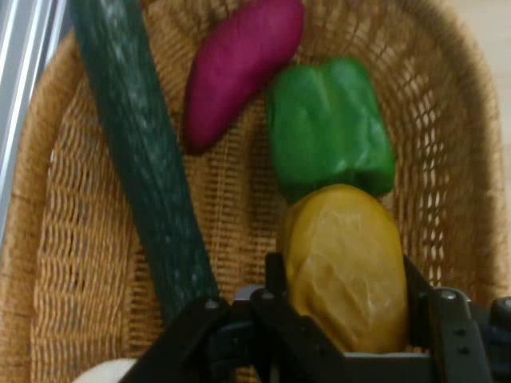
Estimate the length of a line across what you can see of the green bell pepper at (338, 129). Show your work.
Real span ~ 6.0 cm
Opposite edges: (268, 138), (383, 124)
Span in the image = sqrt((383 - 268)**2 + (138 - 124)**2) = 116 px
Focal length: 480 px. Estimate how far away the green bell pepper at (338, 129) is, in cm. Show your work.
Depth = focal length * real span / span in the image = 480 * 6.0 / 116 = 24.8 cm
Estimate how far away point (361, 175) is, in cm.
24.5
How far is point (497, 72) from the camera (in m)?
0.32
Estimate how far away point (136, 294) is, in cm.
32.2
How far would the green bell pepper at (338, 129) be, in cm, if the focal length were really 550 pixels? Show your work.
Depth = focal length * real span / span in the image = 550 * 6.0 / 116 = 28.4 cm
